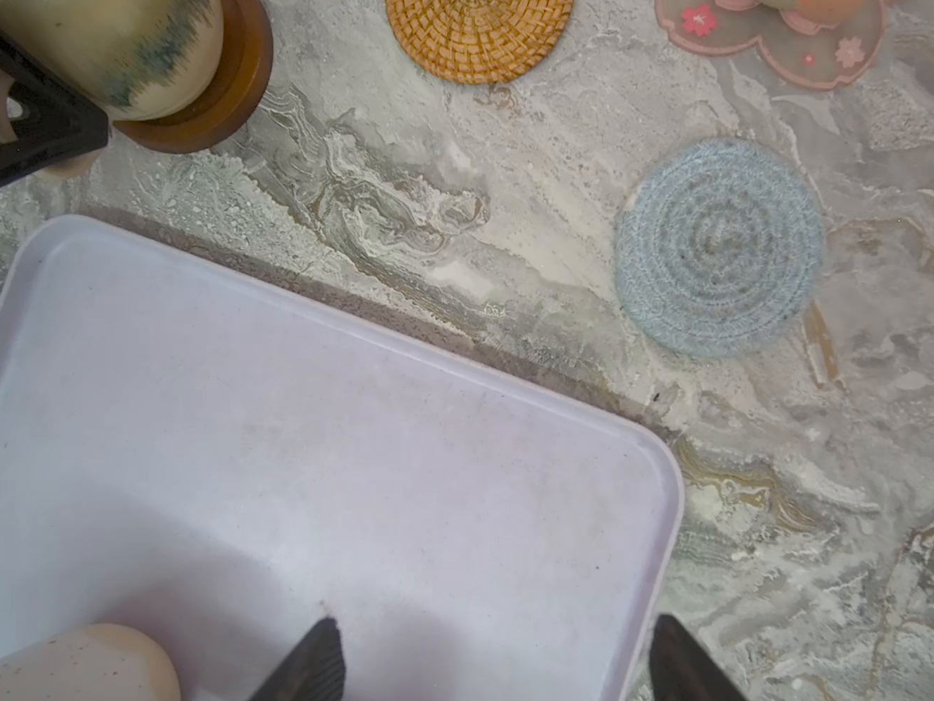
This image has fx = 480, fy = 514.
To centre the blue disc at (721, 235), which direction would be counterproductive to pan, right or left? Format: JSON
=> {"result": "left"}
Is it wrong to say that the wooden disc at (185, 132) sits left of the blue disc at (721, 235) from the camera's point of view? Format: JSON
=> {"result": "no"}
